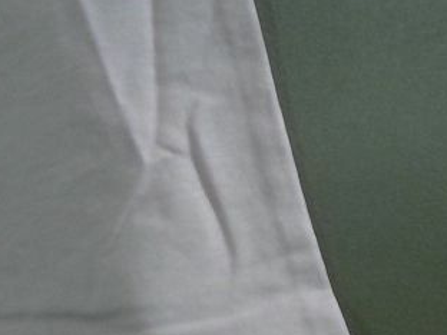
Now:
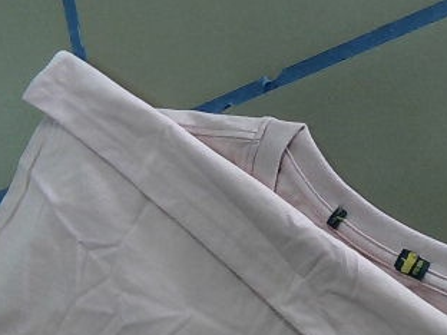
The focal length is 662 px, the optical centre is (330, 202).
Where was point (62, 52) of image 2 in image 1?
out of view
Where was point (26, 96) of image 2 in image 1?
out of view
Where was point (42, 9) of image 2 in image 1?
out of view
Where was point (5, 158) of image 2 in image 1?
out of view
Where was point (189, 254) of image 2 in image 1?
out of view
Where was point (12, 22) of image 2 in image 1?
out of view
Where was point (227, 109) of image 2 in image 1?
out of view
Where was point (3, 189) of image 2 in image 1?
out of view
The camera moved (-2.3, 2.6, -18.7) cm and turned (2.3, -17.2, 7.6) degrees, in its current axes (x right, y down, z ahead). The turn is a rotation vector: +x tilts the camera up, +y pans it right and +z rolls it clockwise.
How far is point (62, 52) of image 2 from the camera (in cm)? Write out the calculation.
In image 1: out of view, so can't triangulate
Depth by eye ≈ 45.5 cm
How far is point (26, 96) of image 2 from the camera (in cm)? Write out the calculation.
In image 1: out of view, so can't triangulate
Depth by eye ≈ 46.1 cm
